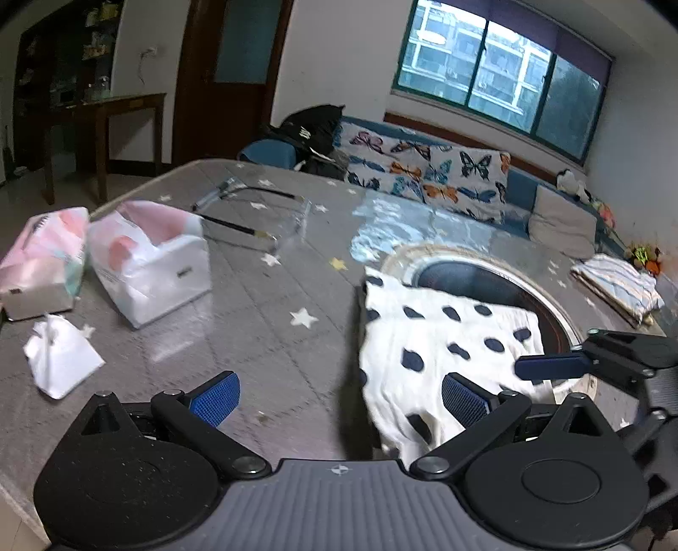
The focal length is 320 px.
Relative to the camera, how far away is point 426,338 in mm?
226

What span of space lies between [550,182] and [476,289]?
241.2 centimetres

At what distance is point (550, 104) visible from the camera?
2026mm

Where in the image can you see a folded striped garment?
(615, 284)

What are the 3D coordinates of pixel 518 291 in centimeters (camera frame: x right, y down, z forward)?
(26.2, -1.0, 41.6)

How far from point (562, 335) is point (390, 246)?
10.62 inches

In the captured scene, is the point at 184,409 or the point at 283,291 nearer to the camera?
the point at 184,409

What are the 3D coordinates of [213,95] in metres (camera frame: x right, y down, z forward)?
(-1.023, -1.616, 1.988)

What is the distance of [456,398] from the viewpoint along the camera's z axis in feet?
0.413

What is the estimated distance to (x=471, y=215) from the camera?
5.824 feet

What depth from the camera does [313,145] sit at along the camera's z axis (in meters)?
1.498

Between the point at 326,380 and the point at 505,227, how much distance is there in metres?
1.934

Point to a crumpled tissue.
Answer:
[59, 360]

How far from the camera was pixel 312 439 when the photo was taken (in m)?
0.184

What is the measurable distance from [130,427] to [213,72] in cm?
284.7

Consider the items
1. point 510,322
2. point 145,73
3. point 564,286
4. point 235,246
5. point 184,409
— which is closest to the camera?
point 184,409

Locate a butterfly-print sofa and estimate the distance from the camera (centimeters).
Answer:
[424, 170], 175.1 centimeters

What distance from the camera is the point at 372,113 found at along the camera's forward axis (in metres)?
1.891

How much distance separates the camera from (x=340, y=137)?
175.6cm

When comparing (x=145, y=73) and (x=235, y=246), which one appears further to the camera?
(x=145, y=73)

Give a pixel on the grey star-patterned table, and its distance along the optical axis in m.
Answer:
(254, 331), 0.249 m
